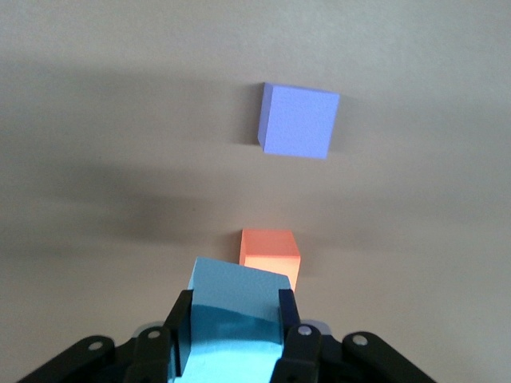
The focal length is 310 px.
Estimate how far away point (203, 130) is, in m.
0.326
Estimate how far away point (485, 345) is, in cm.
51.5
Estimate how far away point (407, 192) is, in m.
0.380
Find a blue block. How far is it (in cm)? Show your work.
Position in the image: (297, 120)
Edge pixels: (293, 155), (302, 88)
Apparent size = sqrt((302 - 293)**2 + (155 - 88)**2) = 68 px
True size ~ 5.9 cm
Distance = focal length * true size / apparent size = 310 * 5.9 / 68 = 26.9 cm
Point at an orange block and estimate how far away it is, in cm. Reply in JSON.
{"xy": [268, 250], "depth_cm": 34.5}
